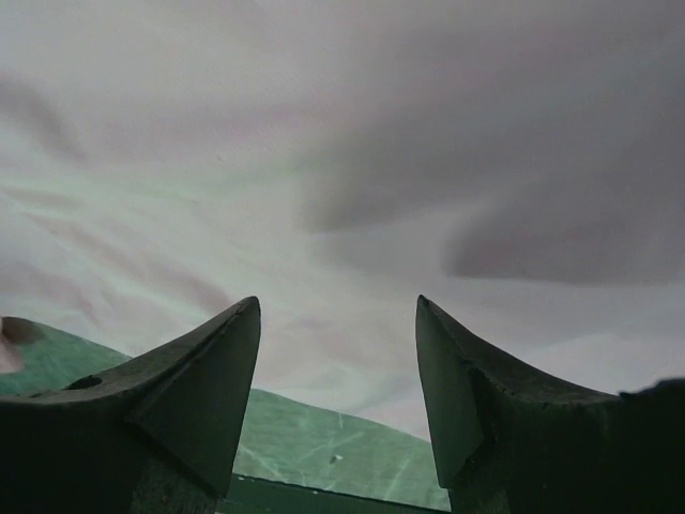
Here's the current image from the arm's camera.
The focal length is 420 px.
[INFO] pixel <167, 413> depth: 7.6 centimetres
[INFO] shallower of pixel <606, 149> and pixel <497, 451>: pixel <497, 451>
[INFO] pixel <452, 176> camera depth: 13.5 centimetres
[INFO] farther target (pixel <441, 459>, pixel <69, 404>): pixel <441, 459>
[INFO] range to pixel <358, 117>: 13.0 centimetres
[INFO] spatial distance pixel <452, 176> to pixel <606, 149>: 4.3 centimetres
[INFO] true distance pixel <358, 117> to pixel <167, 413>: 9.6 centimetres
